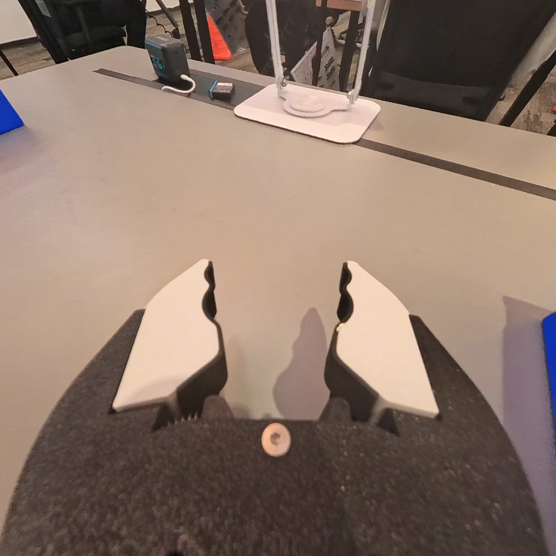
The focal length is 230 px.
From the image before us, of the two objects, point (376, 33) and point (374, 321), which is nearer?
point (374, 321)

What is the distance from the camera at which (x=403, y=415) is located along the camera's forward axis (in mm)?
58

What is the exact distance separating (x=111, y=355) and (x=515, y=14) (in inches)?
48.89

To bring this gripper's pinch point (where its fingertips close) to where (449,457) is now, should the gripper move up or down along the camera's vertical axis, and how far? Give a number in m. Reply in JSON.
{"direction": "down", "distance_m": 0.048}

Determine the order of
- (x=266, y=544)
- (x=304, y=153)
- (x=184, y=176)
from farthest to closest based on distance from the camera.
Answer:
(x=304, y=153)
(x=184, y=176)
(x=266, y=544)

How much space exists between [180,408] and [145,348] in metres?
0.023

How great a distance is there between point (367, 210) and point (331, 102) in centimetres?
27.8

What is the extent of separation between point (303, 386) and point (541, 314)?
21.0 cm

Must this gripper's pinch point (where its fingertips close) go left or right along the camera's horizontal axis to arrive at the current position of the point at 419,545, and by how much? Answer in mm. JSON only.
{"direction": "right", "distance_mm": 22}

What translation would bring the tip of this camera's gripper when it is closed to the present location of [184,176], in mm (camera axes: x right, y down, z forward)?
(-122, -123, 161)

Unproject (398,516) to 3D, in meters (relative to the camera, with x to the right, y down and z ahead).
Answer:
(0.020, 0.041, 0.040)

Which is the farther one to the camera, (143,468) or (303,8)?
(303,8)

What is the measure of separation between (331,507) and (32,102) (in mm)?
708

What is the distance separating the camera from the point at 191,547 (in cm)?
3.6

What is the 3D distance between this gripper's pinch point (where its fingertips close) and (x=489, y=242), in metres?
0.240

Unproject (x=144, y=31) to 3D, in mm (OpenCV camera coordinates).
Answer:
(-1107, -2039, 1933)

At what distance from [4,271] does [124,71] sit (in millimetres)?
559

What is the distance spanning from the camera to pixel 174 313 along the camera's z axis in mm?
87

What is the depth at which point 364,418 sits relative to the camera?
0.067 m

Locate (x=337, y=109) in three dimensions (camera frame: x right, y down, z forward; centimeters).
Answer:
(10.2, -28.9, 40.1)

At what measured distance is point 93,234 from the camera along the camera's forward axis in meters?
0.248

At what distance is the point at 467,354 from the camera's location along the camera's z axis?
0.178 metres

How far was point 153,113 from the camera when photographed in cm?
40.7

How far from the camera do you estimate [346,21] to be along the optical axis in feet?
10.588

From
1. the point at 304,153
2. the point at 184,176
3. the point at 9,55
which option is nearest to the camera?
the point at 184,176

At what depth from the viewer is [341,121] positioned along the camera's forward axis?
383mm

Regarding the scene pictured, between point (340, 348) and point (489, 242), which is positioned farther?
point (489, 242)
